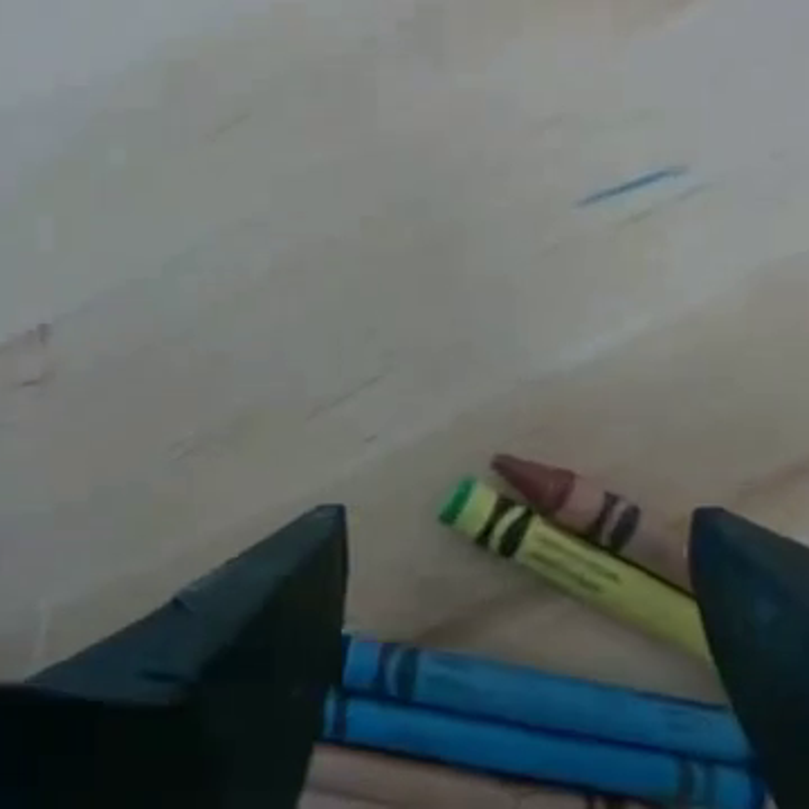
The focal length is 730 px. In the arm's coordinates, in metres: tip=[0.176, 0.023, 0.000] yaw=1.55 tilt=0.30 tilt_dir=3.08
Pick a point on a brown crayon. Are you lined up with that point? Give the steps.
Brown crayon: pixel (351, 774)
Where the gripper would land: (519, 528)
Error right in the image: about -0.028 m
Error up in the image: about -0.044 m
Image right, in the arm's axes = (cos(yaw), sin(yaw)) = (cos(1.55), sin(1.55)) = (0.021, 1.000)
Image up, in the arm's axes = (-sin(yaw), cos(yaw)) = (-1.000, 0.021)
Move = error right * image right + error up * image up = -0.028 * (0.021, 1.000) + (-0.044) * (-1.000, 0.021) = (0.043, -0.029) m
Target = tip + move = (0.176, 0.023) + (0.043, -0.029) = (0.219, -0.006) m
Distance to move = sqrt(0.043^2 + (-0.029)^2) = 0.052 m
Lined up (within 0.02 m)? 0.052 >= 0.02, so no
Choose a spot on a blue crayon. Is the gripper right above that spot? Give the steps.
Blue crayon: pixel (446, 682)
Where the gripper would land: (519, 528)
Error right in the image: about -0.012 m
Error up in the image: about -0.024 m
Image right, in the arm's axes = (cos(yaw), sin(yaw)) = (cos(1.55), sin(1.55)) = (0.021, 1.000)
Image up, in the arm's axes = (-sin(yaw), cos(yaw)) = (-1.000, 0.021)
Move = error right * image right + error up * image up = -0.012 * (0.021, 1.000) + (-0.024) * (-1.000, 0.021) = (0.024, -0.013) m
Target = tip + move = (0.176, 0.023) + (0.024, -0.013) = (0.200, 0.010) m
Distance to move = sqrt(0.024^2 + (-0.013)^2) = 0.027 m
Lined up (within 0.02 m)? 0.027 >= 0.02, so no
